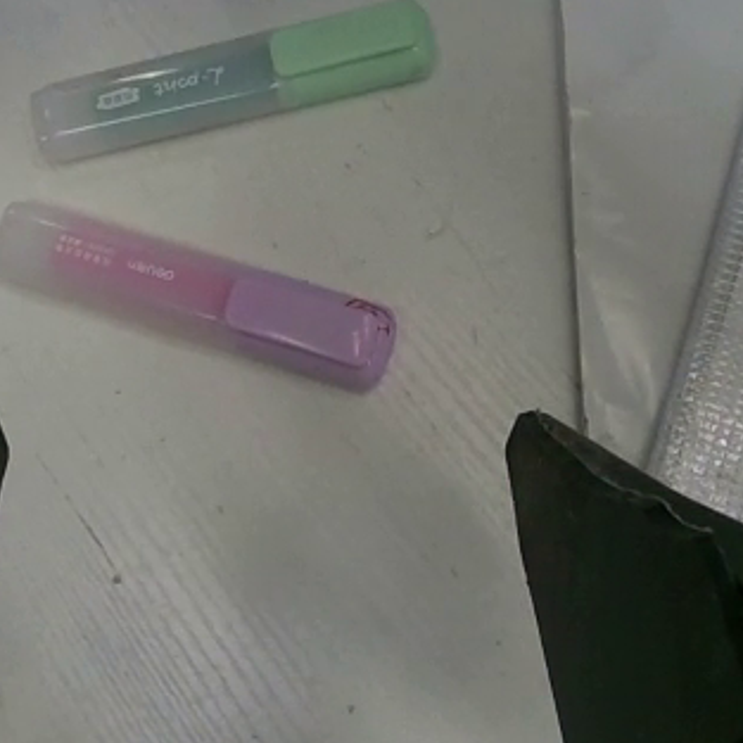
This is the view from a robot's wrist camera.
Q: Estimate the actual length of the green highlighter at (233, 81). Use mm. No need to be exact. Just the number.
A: 119
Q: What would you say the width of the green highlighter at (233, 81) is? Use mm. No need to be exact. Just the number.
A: 24
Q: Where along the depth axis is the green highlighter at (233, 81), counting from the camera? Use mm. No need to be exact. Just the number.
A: 265
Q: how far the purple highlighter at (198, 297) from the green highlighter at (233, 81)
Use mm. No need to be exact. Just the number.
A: 63
